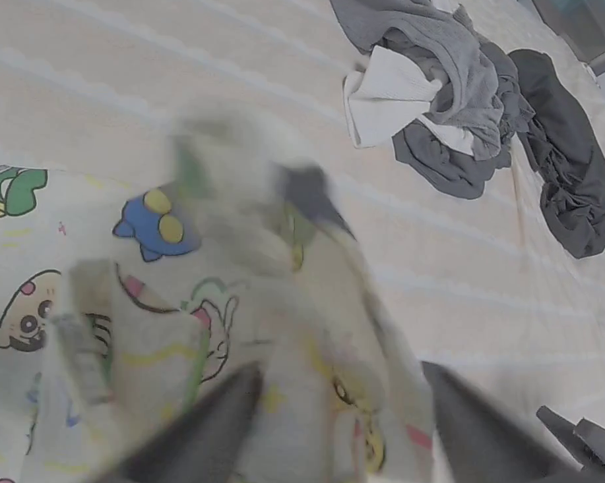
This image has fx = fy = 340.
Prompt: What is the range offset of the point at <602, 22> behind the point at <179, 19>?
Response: 0.748 m.

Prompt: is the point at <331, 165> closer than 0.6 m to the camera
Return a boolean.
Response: True

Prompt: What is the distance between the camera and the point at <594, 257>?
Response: Roughly 0.577 m from the viewpoint.

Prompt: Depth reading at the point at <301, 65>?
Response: It's about 0.342 m away.

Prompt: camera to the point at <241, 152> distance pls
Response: I'd say 0.283 m.

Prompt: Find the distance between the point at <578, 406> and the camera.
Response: 0.433 m or so.

